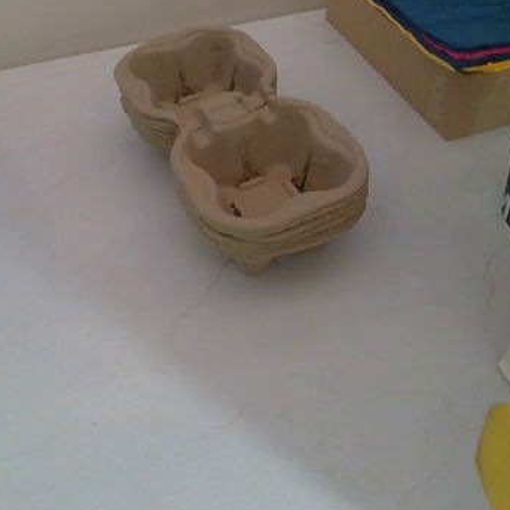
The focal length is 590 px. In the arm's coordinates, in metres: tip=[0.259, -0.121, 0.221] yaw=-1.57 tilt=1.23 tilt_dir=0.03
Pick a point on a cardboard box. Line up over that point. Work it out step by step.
Cardboard box: at (463, 104)
Spot straight below the gripper: below the image
Gap right in the image: about 0.187 m
Gap up in the image: about 0.307 m
Image right, in the arm's axes = (cos(yaw), sin(yaw)) = (cos(-1.57), sin(-1.57)) = (0.001, -1.000)
Image up, in the arm's axes = (-sin(yaw), cos(yaw)) = (1.000, 0.001)
Move = gap right * image right + gap up * image up = 0.187 * (0.001, -1.000) + 0.307 * (1.000, 0.001) = (0.307, -0.187) m
Target = tip + move = (0.259, -0.121) + (0.307, -0.187) = (0.566, -0.308) m
Length of the move = sqrt(0.307^2 + (-0.187)^2) = 0.359 m
Lined up before the move (within 0.02 m)? 0.359 >= 0.02, so no
